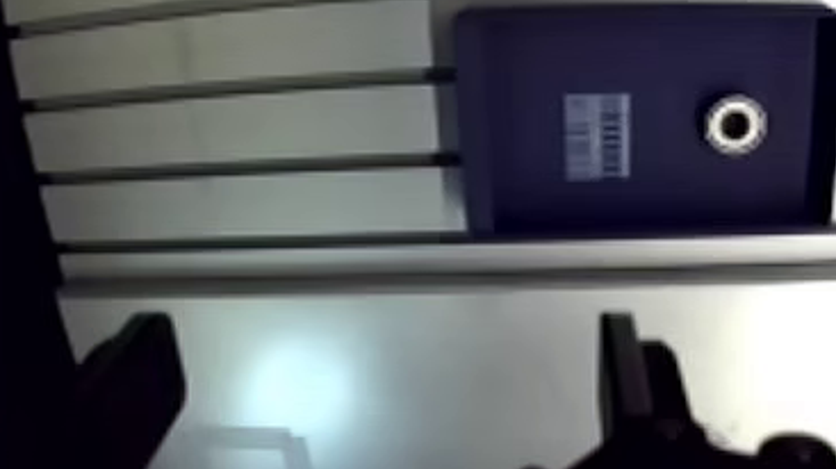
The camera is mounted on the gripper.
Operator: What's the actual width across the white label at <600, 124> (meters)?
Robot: 0.036m.
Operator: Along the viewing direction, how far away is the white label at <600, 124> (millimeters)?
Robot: 487mm.
